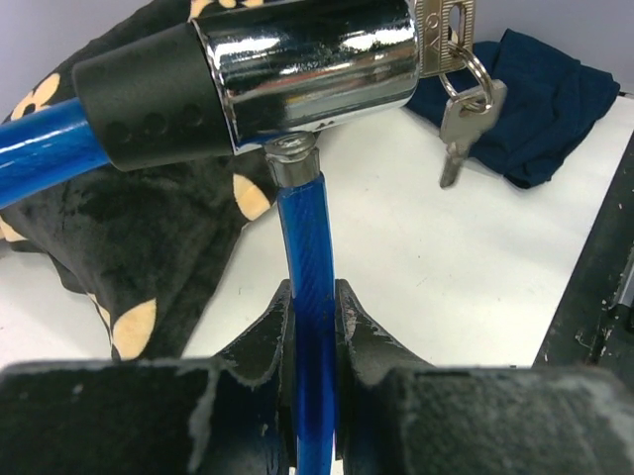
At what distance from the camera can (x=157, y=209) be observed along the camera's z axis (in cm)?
39.0

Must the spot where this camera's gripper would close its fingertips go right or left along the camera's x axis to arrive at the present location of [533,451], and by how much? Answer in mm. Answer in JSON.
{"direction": "right", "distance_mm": 19}

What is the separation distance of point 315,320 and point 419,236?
375 mm

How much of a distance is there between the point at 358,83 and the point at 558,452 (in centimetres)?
6.1

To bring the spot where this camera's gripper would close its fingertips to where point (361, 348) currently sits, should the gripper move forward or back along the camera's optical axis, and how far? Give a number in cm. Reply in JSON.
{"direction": "back", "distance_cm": 6.7}

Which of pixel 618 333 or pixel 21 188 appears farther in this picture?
pixel 618 333

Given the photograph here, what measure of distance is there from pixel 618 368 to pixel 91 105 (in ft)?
1.45

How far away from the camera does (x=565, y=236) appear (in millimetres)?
430

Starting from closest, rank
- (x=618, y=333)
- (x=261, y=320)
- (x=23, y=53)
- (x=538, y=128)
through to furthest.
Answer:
1. (x=261, y=320)
2. (x=618, y=333)
3. (x=538, y=128)
4. (x=23, y=53)

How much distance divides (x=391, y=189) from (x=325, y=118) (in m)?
0.45

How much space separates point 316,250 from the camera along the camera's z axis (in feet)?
0.31

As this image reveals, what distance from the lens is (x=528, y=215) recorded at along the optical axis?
452 mm

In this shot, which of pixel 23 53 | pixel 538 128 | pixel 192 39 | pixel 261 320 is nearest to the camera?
pixel 192 39

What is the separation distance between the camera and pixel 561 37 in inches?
22.36

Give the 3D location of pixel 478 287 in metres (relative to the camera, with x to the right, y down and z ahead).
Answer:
(0.168, 0.055, 0.415)

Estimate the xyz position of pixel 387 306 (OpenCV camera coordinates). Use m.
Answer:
(0.070, 0.076, 0.421)

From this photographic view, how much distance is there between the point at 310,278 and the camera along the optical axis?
3.96 inches

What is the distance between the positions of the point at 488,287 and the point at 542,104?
0.25 metres

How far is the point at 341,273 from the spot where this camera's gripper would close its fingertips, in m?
0.30

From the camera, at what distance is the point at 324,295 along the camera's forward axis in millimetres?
105

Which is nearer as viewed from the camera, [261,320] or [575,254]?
[261,320]

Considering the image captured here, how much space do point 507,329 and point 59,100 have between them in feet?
1.67

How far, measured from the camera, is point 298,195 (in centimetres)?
8.7

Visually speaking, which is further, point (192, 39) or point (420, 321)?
point (420, 321)

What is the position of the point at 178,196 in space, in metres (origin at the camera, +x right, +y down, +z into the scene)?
(-0.151, -0.042, 0.403)

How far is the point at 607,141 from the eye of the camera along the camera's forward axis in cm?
49.0

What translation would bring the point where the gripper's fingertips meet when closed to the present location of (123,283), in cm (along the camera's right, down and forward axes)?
(-19.4, 2.7, 22.8)
